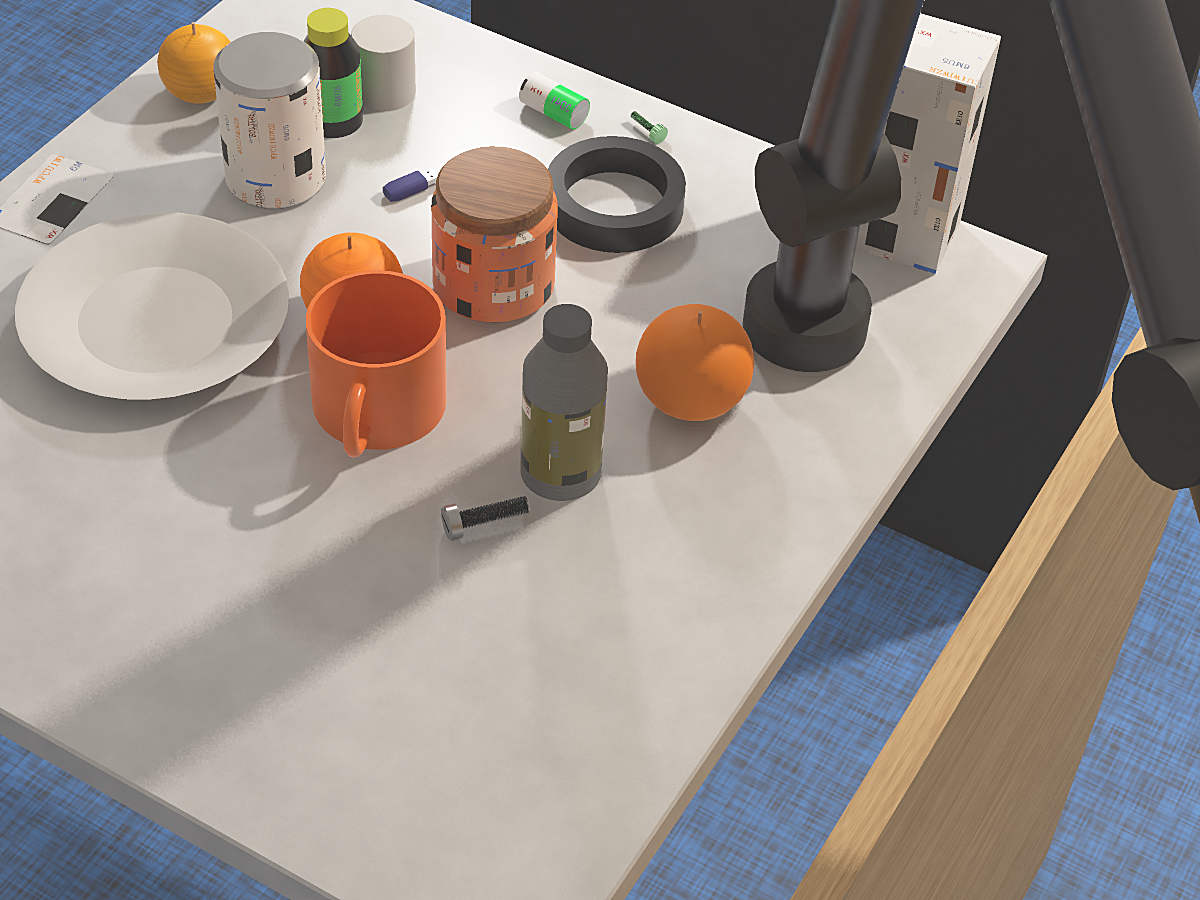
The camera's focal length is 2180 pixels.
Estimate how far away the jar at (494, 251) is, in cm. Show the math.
Real size ~ 12.0 cm
Endpoints: (494, 146), (494, 321)
Size in the image = 321 - 146 = 175 px
Depth = focal length * real size / size in the image = 2180 * 12.0 / 175 = 149.5 cm
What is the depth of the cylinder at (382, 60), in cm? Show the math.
Real size ~ 7.2 cm
Endpoints: (382, 15), (384, 110)
Size in the image = sqrt((384 - 382)**2 + (110 - 15)**2) = 95 px
Depth = focal length * real size / size in the image = 2180 * 7.2 / 95 = 165.2 cm
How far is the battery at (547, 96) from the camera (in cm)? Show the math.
Real size ~ 5.6 cm
Endpoints: (522, 83), (586, 117)
Size in the image = sqrt((586 - 522)**2 + (117 - 83)**2) = 72 px
Depth = focal length * real size / size in the image = 2180 * 5.6 / 72 = 169.6 cm
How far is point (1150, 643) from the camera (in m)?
2.27
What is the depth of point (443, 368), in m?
1.44
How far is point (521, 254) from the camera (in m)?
1.48
